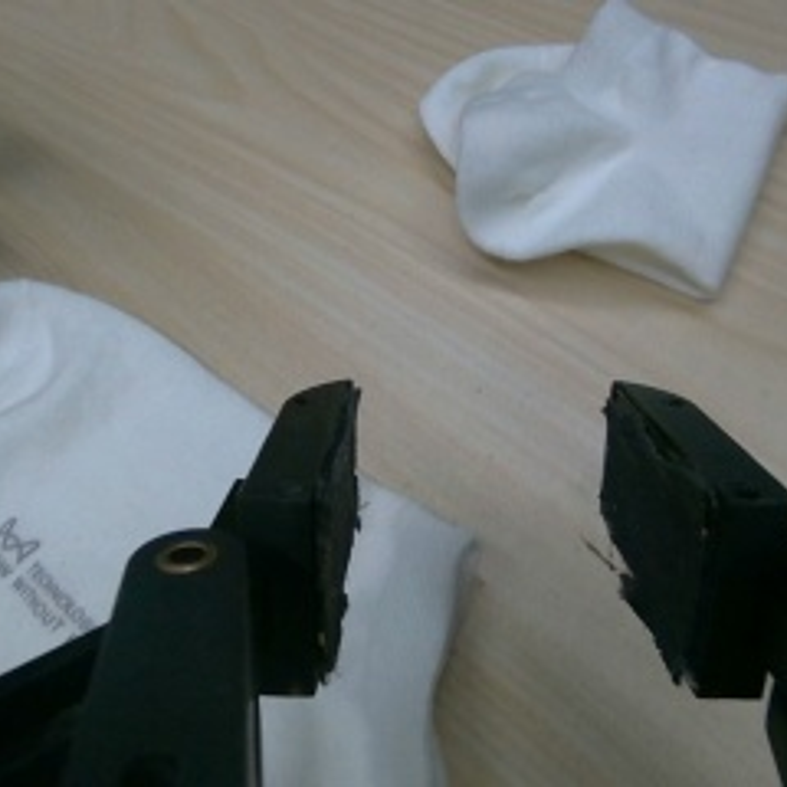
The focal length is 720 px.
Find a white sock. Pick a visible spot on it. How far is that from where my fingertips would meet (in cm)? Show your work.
Where the fingertips would meet: pixel (475, 434), depth ≈ 11.2 cm
White sock: pixel (605, 139), depth ≈ 19.2 cm
Forward = object depth − fingertip depth = 19.2 − 11.2 = 8.0 cm
Right of the fingertips ≈ 4.1 cm
Down from the fingertips ≈ -7.5 cm
Distance = √(forward² + right² + down²) = √(8.0² + 4.1² + (-7.5)²) = 11.7 cm
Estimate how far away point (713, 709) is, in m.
0.137
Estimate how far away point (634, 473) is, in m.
0.088
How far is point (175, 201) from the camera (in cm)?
21.6
